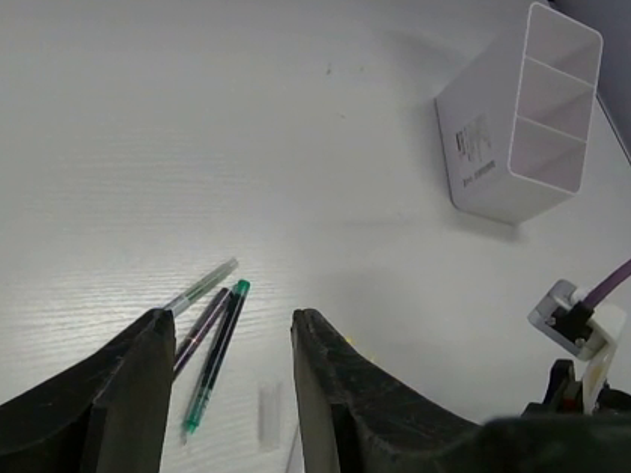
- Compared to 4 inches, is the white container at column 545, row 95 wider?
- Yes
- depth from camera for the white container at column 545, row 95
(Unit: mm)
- 562 millimeters
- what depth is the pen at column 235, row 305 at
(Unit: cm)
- 41.6 centimeters
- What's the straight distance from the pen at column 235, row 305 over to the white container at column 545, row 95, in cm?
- 37.8 centimeters
